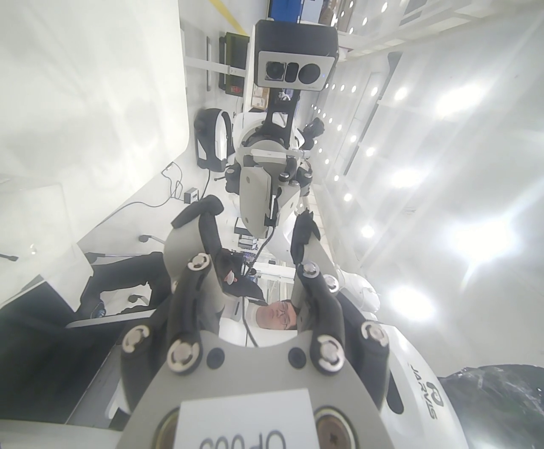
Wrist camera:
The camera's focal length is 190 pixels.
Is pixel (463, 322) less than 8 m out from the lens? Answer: Yes
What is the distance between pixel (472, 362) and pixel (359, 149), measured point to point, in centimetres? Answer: 510.6 cm
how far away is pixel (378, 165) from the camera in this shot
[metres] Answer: 5.029 m
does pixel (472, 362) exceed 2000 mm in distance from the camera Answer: Yes
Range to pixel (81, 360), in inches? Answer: 19.9 in
